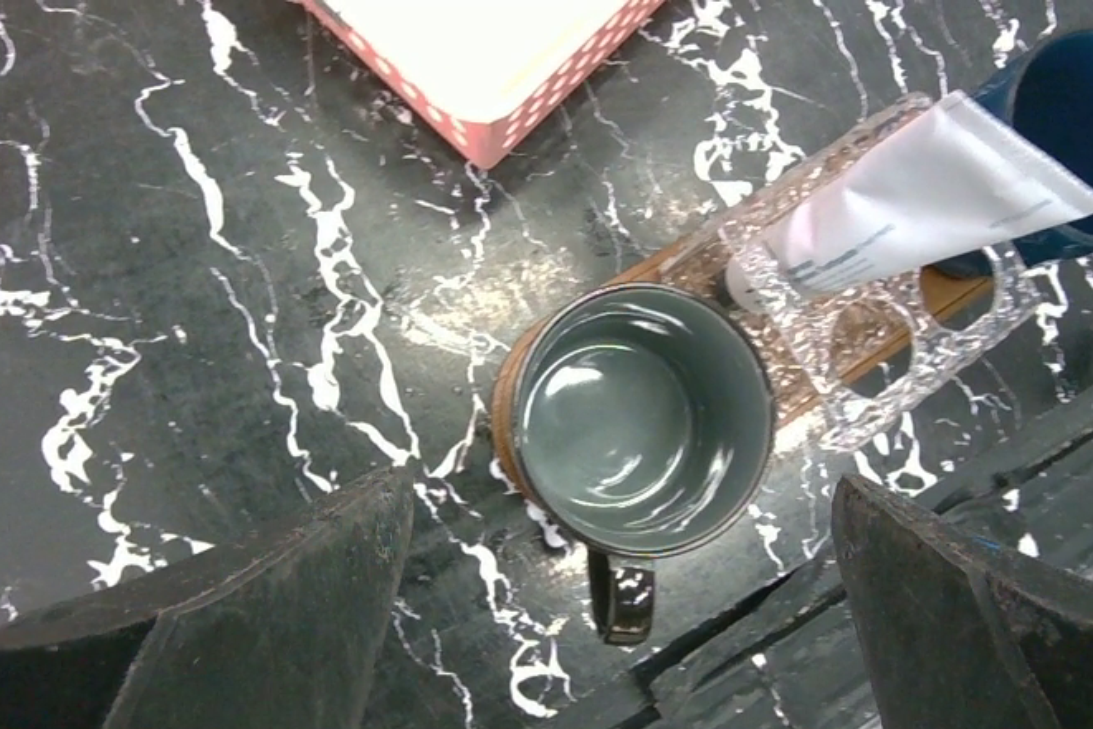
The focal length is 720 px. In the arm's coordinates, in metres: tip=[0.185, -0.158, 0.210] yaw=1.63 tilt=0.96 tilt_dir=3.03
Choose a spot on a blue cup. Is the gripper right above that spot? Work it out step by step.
Blue cup: pixel (1083, 95)
Spot straight below the gripper: (538, 470)
Offset right in the image ~ 0.233 m
Offset up in the image ~ 0.164 m
Image right, in the arm's axes = (cos(yaw), sin(yaw)) = (cos(1.63), sin(1.63)) = (-0.059, 0.998)
Image up, in the arm's axes = (-sin(yaw), cos(yaw)) = (-0.998, -0.059)
Move = offset right * image right + offset up * image up = 0.233 * (-0.059, 0.998) + 0.164 * (-0.998, -0.059) = (-0.177, 0.223) m
Target = tip + move = (0.185, -0.158) + (-0.177, 0.223) = (0.008, 0.065) m
Distance to move = sqrt((-0.177)**2 + 0.223**2) = 0.285 m
Lined up (within 0.02 m)? 0.285 >= 0.02, so no
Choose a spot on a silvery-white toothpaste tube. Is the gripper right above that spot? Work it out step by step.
Silvery-white toothpaste tube: pixel (951, 189)
Spot straight below the gripper: (538, 470)
Offset right in the image ~ 0.089 m
Offset up in the image ~ 0.075 m
Image right, in the arm's axes = (cos(yaw), sin(yaw)) = (cos(1.63), sin(1.63)) = (-0.059, 0.998)
Image up, in the arm's axes = (-sin(yaw), cos(yaw)) = (-0.998, -0.059)
Move = offset right * image right + offset up * image up = 0.089 * (-0.059, 0.998) + 0.075 * (-0.998, -0.059) = (-0.080, 0.084) m
Target = tip + move = (0.185, -0.158) + (-0.080, 0.084) = (0.105, -0.074) m
Distance to move = sqrt((-0.080)**2 + 0.084**2) = 0.116 m
Lined up (within 0.02 m)? 0.116 >= 0.02, so no
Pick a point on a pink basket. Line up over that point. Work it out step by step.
Pink basket: pixel (485, 103)
Spot straight below the gripper: (538, 470)
Offset right in the image ~ -0.026 m
Offset up in the image ~ 0.133 m
Image right, in the arm's axes = (cos(yaw), sin(yaw)) = (cos(1.63), sin(1.63)) = (-0.059, 0.998)
Image up, in the arm's axes = (-sin(yaw), cos(yaw)) = (-0.998, -0.059)
Move = offset right * image right + offset up * image up = -0.026 * (-0.059, 0.998) + 0.133 * (-0.998, -0.059) = (-0.131, -0.034) m
Target = tip + move = (0.185, -0.158) + (-0.131, -0.034) = (0.054, -0.192) m
Distance to move = sqrt((-0.131)**2 + (-0.034)**2) = 0.135 m
Already lined up (within 0.02 m)? 0.135 >= 0.02, so no
